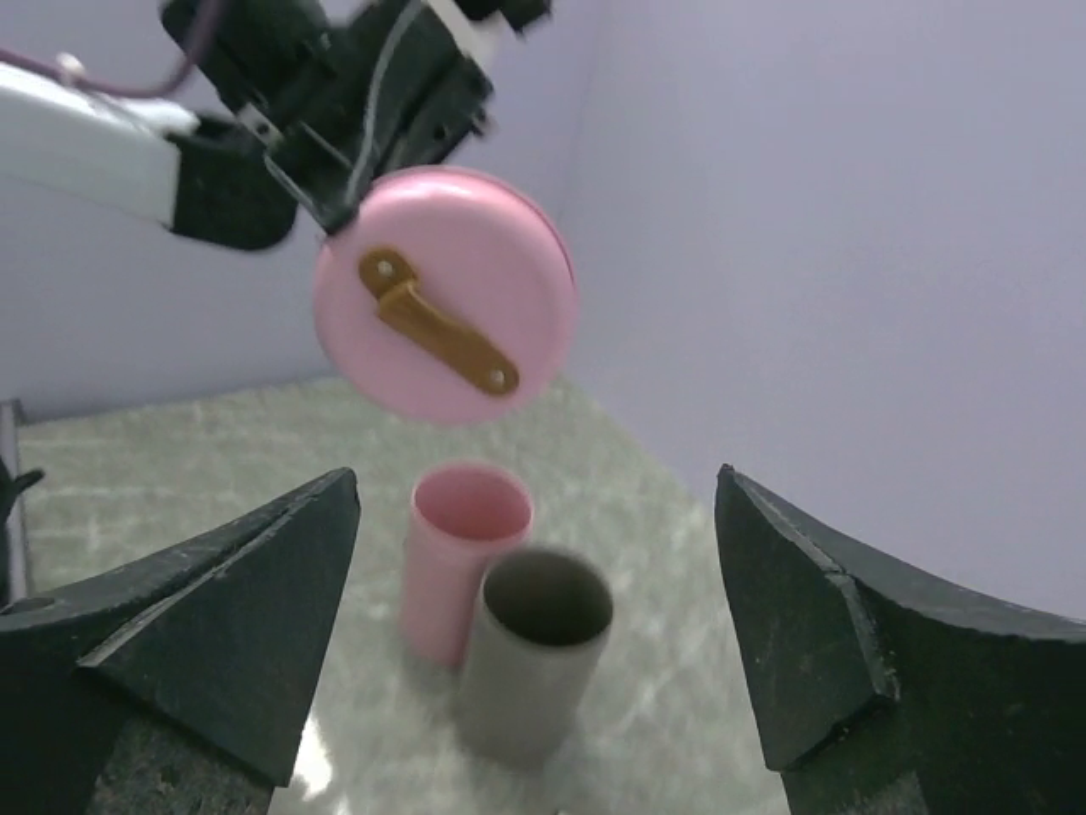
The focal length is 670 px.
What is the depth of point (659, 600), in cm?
72.7
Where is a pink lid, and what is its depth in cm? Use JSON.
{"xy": [484, 255], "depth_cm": 25.0}
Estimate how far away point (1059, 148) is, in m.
0.52
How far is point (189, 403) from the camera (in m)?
0.82
